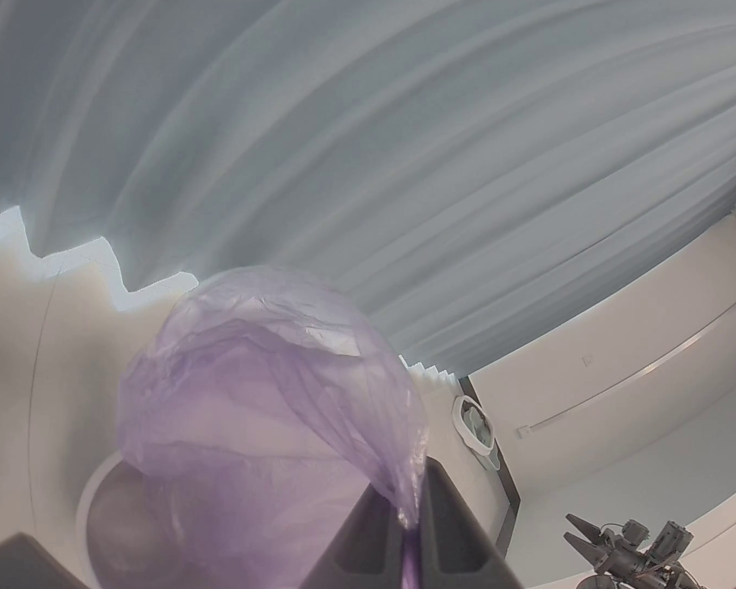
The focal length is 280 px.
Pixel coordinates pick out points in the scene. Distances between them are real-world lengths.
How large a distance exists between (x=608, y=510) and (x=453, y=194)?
1756mm

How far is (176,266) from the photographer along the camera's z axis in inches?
22.09

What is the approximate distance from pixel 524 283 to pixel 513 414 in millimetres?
1206

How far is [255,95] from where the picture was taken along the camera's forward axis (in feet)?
0.978

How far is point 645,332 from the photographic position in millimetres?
1359

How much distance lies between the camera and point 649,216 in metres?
0.804

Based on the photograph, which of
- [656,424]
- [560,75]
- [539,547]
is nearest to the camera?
[560,75]

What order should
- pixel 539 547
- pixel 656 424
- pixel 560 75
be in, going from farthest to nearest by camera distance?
pixel 656 424 > pixel 539 547 > pixel 560 75

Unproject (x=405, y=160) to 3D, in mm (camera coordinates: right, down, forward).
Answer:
(58, -222, 443)

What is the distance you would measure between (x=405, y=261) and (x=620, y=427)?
1.917m

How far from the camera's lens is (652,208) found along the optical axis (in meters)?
0.768

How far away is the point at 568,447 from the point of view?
1442 millimetres

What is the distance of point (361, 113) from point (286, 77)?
0.563 feet

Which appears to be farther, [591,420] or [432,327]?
[591,420]

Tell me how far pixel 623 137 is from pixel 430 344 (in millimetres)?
1022

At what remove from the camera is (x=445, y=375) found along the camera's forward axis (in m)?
1.772

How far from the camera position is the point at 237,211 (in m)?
0.506

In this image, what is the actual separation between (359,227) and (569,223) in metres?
0.665

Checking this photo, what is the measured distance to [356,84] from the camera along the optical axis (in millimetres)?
370

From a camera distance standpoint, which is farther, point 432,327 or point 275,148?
point 432,327

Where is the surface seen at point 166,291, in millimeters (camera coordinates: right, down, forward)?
(-471, -14, 596)

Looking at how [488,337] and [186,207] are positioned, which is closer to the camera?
[186,207]

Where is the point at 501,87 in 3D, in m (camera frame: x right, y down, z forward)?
(0.206, -0.344, 0.374)
